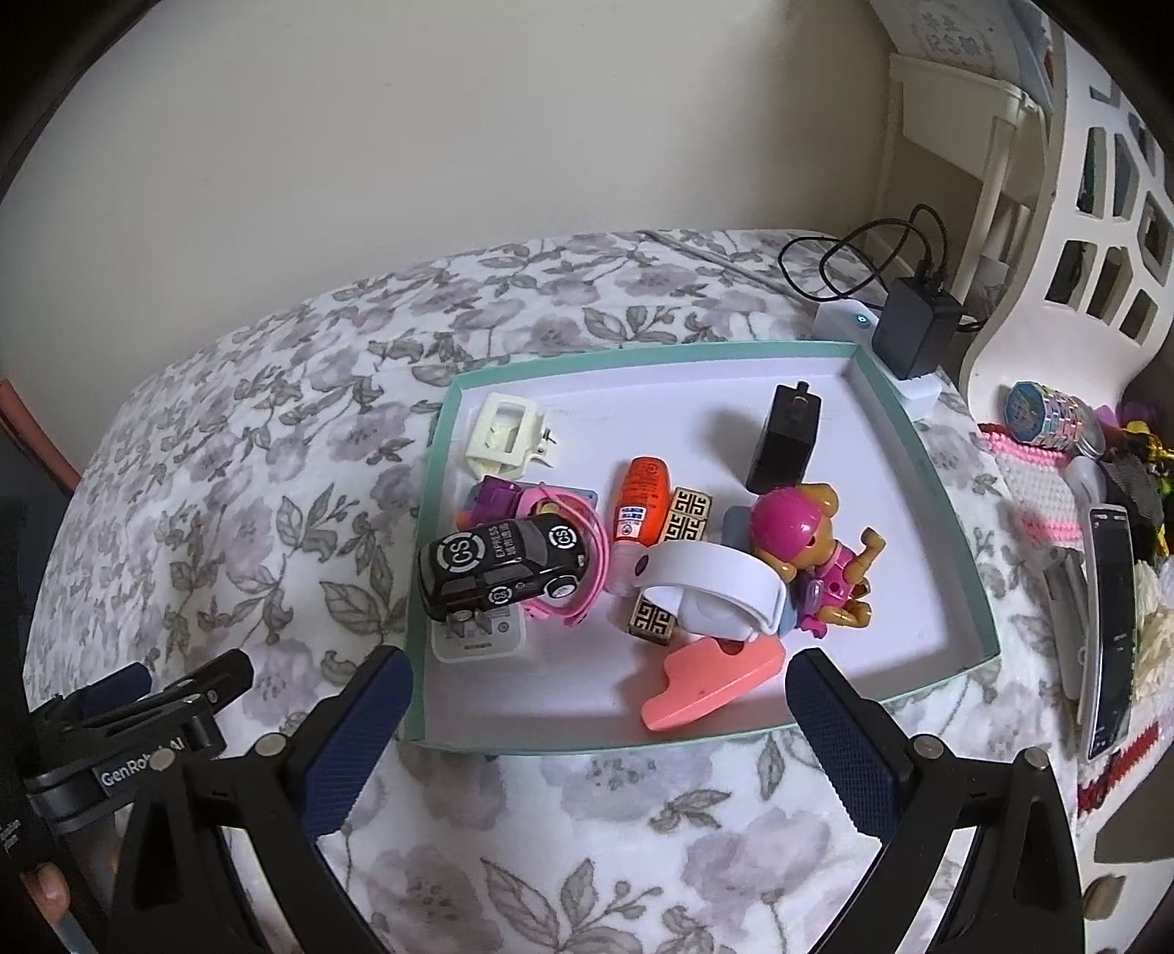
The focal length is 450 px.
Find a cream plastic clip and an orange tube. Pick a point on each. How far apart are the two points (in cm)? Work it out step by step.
Cream plastic clip: pixel (507, 434), depth ≈ 25.9 cm
Orange tube: pixel (644, 496), depth ≈ 23.1 cm
Gap in the image plane ≈ 8.6 cm
Depth gap = 25.9 − 23.1 = 2.8 cm
Total distance = √(gap in the image plane² + depth gap²) = √(8.6² + 2.8²) = 9.0 cm
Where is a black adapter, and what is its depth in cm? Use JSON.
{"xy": [784, 441], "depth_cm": 20.9}
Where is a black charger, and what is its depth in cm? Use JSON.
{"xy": [918, 331], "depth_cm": 21.7}
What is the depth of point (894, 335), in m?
0.24
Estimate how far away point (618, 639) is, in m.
0.22
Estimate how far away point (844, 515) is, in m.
0.24
